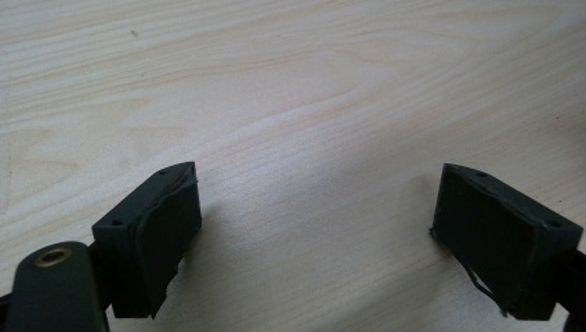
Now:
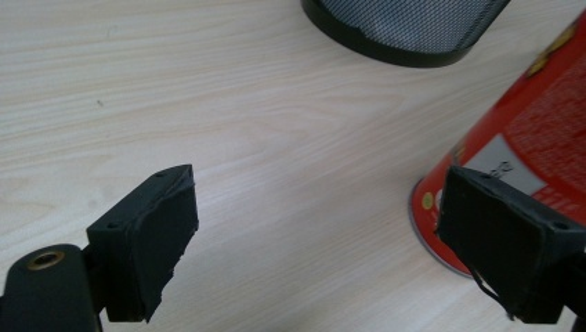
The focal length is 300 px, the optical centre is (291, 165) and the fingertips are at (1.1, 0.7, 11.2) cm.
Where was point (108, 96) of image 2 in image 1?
[145, 24]
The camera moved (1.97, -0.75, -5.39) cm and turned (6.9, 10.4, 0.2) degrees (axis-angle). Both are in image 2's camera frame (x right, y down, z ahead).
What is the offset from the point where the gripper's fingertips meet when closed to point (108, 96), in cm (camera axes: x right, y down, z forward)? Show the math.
In image 1: (145, 24)
Lens distortion: small
With the camera's turn undone = (145, 24) rotated by (-6.9, -10.4, -0.2) degrees = (80, 54)
Disparity in y = 54 - 96 = -42 px
Pixels from centre = 54 - 165 = -111 px
Depth = (focal length * move down - pixels from centre * move ahead) / disparity = (300 * (-0.75) - (-111) * (-5.39)) / (-42) = (-225 - 598.29) / (-42) = -823.29 / (-42) = 19.6 cm
Right of the camera ≈ -12.1 cm
Down from the camera ≈ -4.6 cm
From the fingertips = (right, down, depth) - fingertips = (-12.1, -4.6, 19.6) - (1.1, 0.7, 11.2) = (-13.2, -5.3, 8.4) cm
Would the fingertips close on that exact spot? no
